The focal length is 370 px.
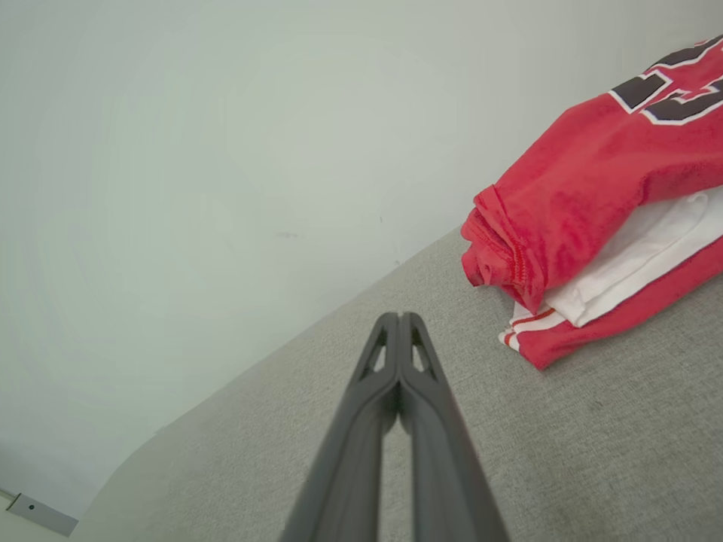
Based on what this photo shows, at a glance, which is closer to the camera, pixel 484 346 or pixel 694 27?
pixel 484 346

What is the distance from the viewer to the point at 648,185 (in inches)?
6.60

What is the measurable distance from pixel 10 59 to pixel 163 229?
339 millimetres

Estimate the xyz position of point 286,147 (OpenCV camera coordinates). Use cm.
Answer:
(-12.7, -20.8, 66.8)

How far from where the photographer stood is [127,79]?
2.141 ft

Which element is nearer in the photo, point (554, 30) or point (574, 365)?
point (574, 365)

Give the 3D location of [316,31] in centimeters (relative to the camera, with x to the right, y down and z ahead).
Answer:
(-6.7, -36.2, 59.6)

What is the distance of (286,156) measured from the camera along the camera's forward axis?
674 millimetres

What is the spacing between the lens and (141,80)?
25.64 inches

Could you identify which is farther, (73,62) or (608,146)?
(73,62)

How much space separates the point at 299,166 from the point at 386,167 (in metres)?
0.15

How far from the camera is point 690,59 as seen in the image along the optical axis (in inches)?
8.18

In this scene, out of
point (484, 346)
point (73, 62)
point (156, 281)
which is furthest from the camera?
point (156, 281)

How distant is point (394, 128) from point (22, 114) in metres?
0.63

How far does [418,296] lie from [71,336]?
86.2 cm

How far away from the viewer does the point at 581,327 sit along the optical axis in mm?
184

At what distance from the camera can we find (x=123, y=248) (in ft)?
2.54

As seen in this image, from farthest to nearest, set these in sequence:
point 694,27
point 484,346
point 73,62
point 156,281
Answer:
point 156,281 > point 73,62 > point 694,27 > point 484,346

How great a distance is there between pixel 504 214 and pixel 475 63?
442 mm

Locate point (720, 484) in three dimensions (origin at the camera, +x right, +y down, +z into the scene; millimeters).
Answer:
(132, 78, 113)

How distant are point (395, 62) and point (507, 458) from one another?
1.951 ft

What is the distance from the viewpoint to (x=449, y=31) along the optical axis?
572 millimetres

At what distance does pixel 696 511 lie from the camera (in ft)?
0.37
